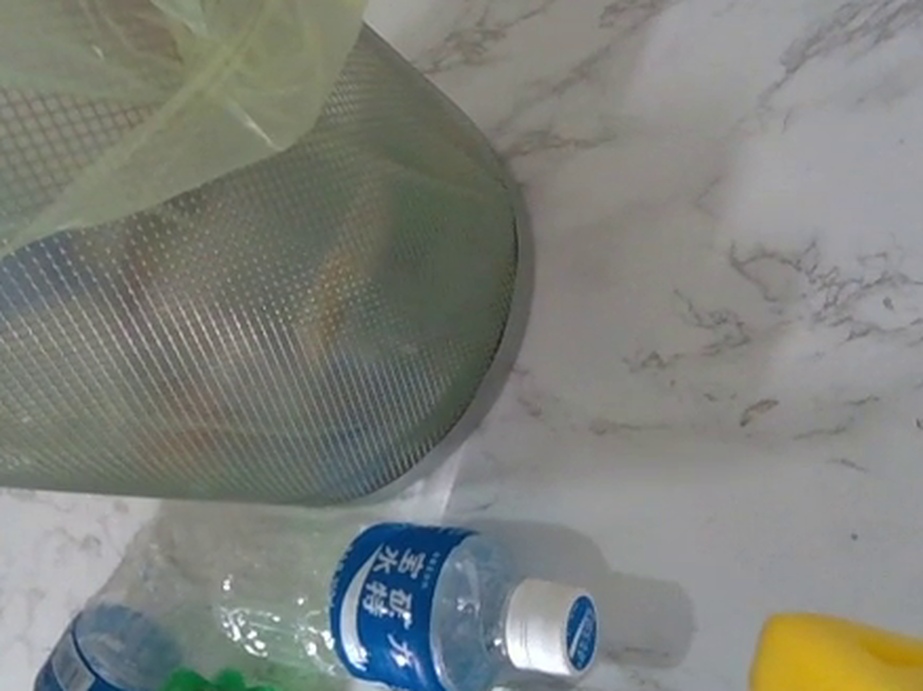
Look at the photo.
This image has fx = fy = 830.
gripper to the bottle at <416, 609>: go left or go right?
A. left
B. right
B. right
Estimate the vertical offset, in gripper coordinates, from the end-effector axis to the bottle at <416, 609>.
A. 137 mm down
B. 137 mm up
A. 137 mm down
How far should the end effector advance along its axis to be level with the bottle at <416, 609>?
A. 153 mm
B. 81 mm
A. 153 mm
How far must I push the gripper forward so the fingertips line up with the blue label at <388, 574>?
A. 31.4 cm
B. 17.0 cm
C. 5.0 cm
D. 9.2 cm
B. 17.0 cm
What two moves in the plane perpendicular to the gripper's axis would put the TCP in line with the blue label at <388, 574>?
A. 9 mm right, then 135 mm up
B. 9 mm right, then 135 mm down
B. 9 mm right, then 135 mm down
